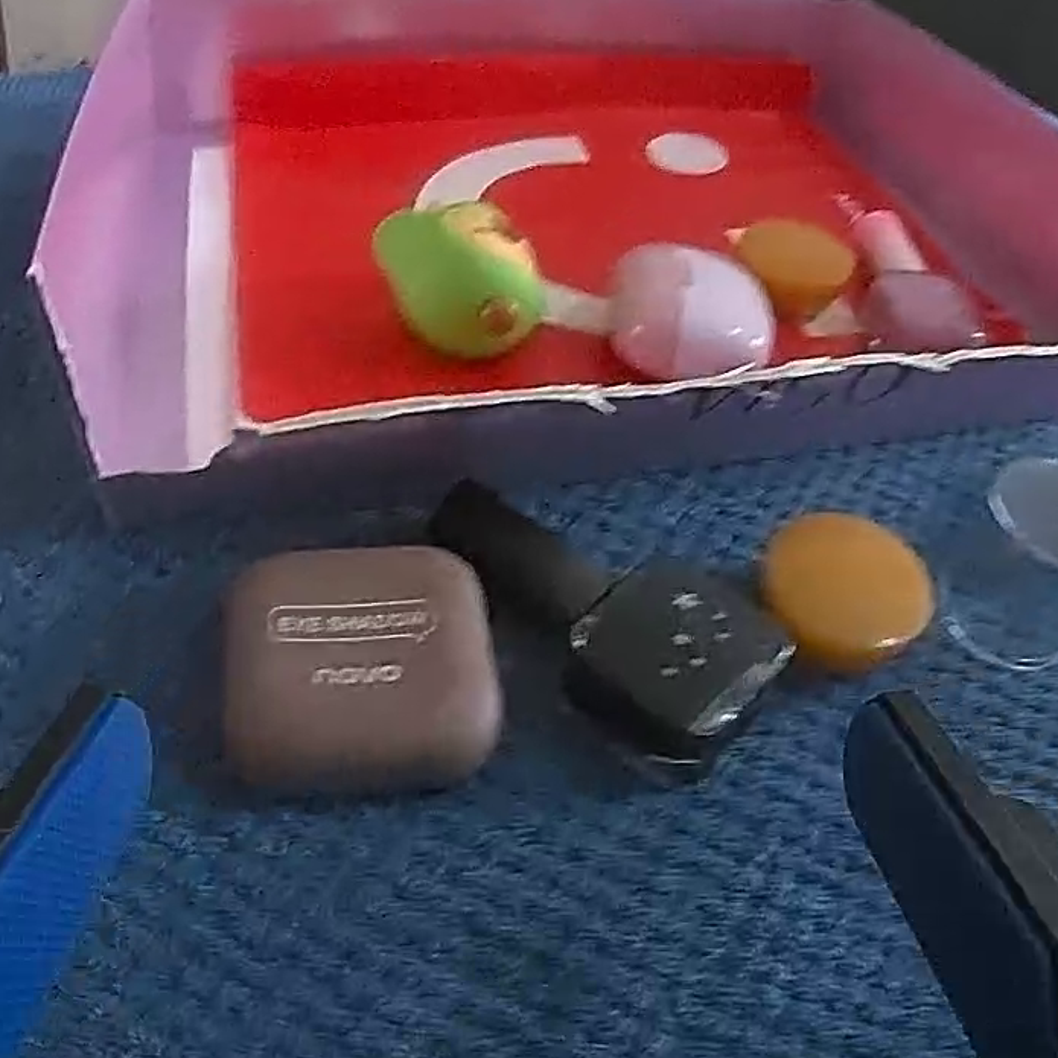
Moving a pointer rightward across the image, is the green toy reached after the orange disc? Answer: no
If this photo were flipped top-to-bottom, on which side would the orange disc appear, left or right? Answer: right
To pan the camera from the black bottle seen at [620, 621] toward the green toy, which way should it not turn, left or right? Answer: right
